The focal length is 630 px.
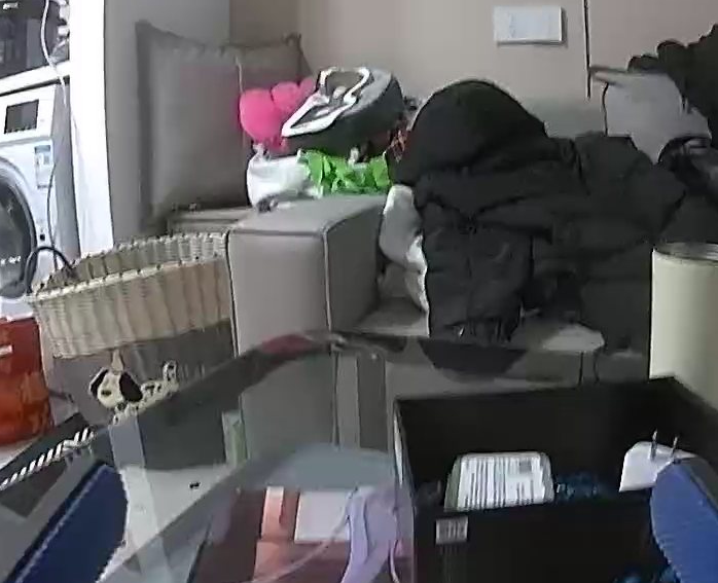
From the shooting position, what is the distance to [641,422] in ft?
1.197

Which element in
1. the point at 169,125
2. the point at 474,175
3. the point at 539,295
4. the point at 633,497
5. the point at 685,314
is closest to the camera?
the point at 633,497

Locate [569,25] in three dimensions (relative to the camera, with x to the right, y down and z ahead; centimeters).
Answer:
(50.6, -64.8, 138.0)

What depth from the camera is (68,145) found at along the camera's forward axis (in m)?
1.417

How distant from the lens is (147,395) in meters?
1.175

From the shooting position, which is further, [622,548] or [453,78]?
[453,78]

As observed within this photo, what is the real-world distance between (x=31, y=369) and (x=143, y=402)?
383 millimetres

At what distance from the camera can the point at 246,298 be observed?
39.21 inches

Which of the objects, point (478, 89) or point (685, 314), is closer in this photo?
point (685, 314)

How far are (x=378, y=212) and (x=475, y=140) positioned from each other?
0.250 meters

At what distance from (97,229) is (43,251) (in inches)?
6.69

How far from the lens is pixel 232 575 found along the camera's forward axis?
0.303 metres

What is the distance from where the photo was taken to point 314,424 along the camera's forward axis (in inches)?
19.92

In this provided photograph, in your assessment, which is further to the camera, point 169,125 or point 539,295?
point 169,125

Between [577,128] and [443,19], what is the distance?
48.1 centimetres

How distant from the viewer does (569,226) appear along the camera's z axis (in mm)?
998

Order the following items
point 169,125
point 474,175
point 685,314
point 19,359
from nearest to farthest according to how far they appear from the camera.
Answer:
point 685,314 → point 474,175 → point 19,359 → point 169,125

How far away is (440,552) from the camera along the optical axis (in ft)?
0.790

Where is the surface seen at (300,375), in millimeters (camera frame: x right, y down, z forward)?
(-58, 83, 620)

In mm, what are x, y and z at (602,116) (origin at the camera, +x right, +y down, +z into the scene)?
(516, -372, 1241)

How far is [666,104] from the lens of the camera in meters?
1.062

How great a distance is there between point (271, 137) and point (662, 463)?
1249mm

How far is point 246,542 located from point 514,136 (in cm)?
103.5
